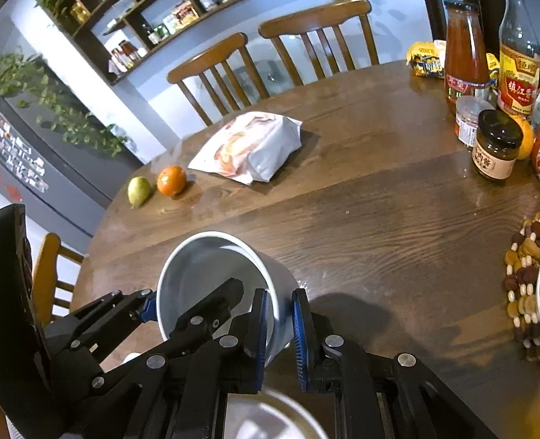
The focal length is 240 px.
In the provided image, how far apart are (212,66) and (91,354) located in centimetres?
119.6

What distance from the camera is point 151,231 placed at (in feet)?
1.397

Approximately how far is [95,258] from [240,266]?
579mm

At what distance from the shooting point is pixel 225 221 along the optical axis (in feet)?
1.119

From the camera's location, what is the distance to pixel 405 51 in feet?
3.098

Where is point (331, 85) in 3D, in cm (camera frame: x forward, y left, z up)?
(43.8, -12.8, 28.7)

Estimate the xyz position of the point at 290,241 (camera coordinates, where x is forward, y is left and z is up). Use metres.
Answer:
(0.274, -0.024, -0.026)

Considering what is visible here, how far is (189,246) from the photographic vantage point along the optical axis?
13.7 cm

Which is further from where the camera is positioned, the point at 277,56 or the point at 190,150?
the point at 277,56

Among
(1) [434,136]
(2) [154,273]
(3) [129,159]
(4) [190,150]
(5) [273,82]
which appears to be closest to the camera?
(1) [434,136]

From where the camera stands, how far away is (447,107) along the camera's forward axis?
0.275 meters

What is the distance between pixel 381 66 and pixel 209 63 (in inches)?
33.03

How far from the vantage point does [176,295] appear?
139 millimetres

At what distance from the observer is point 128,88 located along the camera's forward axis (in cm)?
109.4

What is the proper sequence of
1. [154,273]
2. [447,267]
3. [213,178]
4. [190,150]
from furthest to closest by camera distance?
[190,150] > [213,178] > [154,273] > [447,267]

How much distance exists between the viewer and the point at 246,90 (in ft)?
4.013

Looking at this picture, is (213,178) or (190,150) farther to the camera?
(190,150)

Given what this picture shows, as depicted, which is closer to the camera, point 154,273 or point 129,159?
point 154,273

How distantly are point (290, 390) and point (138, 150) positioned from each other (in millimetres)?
1585

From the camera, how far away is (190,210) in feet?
1.309

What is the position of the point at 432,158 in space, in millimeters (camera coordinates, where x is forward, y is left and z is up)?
(245, -205, 81)

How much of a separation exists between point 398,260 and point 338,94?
349 mm

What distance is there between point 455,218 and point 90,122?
5.345 ft
